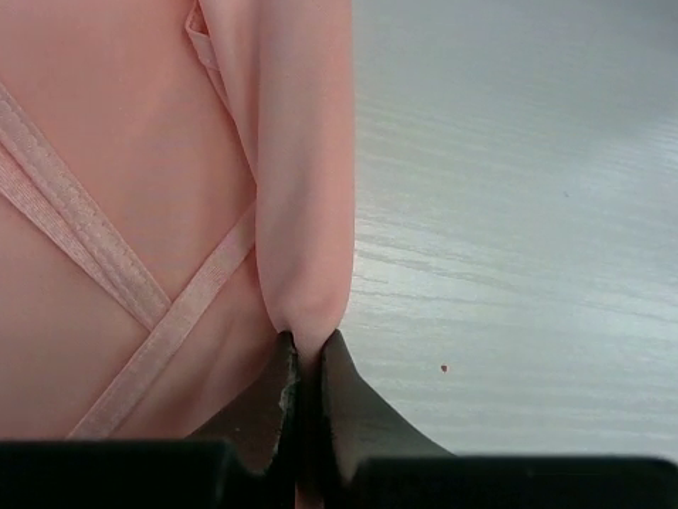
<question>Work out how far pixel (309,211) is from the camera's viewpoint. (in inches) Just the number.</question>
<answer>5.9</answer>
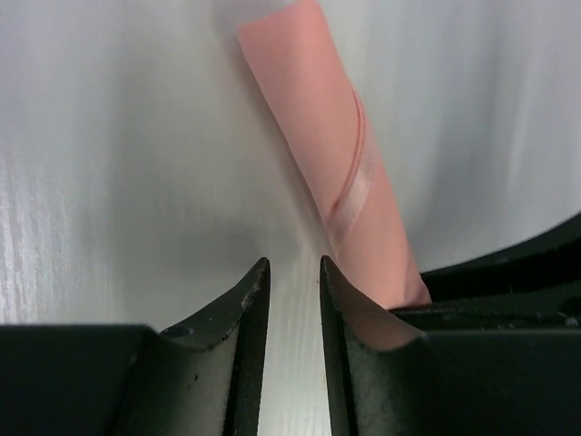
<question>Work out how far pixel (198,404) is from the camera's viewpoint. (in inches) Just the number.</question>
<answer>2.1</answer>
